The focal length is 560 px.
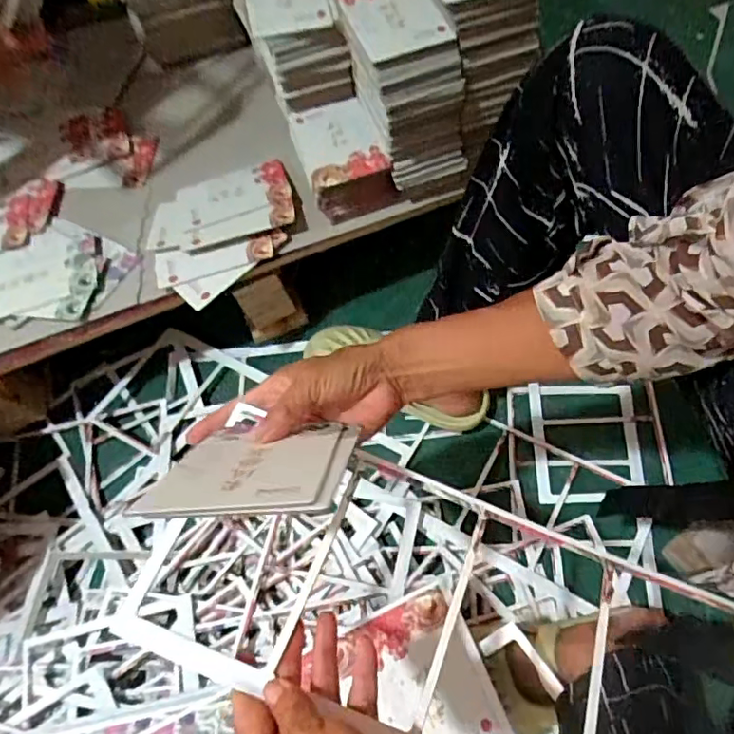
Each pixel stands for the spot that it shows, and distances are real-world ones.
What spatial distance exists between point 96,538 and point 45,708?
0.178 m

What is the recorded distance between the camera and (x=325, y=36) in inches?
24.67

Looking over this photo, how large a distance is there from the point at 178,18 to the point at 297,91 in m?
0.265

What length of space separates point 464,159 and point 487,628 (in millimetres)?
535

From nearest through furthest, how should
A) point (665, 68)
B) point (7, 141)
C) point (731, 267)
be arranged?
point (731, 267), point (665, 68), point (7, 141)

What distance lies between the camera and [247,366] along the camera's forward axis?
0.790m

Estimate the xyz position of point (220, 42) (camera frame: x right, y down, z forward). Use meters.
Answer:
(-0.206, -0.471, 0.831)

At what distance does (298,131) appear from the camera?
2.259 feet

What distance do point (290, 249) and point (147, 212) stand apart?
0.196m

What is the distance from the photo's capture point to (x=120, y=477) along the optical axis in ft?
2.479

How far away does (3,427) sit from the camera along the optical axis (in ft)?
2.578

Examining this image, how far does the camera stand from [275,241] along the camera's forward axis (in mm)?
686

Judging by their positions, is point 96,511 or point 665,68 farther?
point 96,511

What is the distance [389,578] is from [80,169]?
0.663 m

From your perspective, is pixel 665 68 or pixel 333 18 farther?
pixel 333 18

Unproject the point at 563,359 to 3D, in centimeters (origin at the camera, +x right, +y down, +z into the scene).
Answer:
(13.7, -0.6, 36.9)

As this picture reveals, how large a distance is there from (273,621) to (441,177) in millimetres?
535

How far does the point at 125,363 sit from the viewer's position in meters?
0.834

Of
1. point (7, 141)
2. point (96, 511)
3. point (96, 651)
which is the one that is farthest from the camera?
point (7, 141)

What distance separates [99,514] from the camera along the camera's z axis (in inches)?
28.92

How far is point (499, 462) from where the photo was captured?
2.236 feet

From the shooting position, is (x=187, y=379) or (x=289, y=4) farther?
(x=187, y=379)

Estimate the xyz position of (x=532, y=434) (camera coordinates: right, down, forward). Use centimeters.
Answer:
(21.1, 8.5, 68.3)
